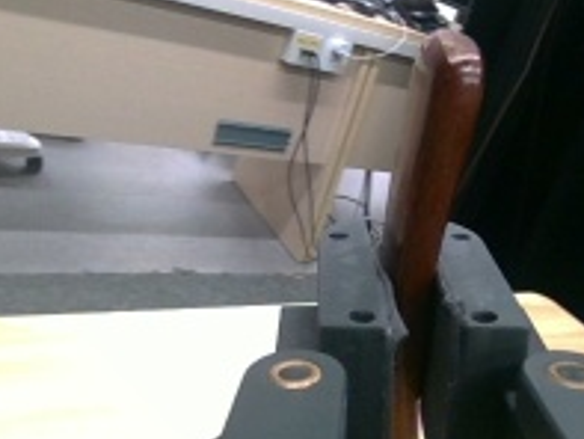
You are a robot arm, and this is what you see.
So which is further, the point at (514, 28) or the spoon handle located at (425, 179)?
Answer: the point at (514, 28)
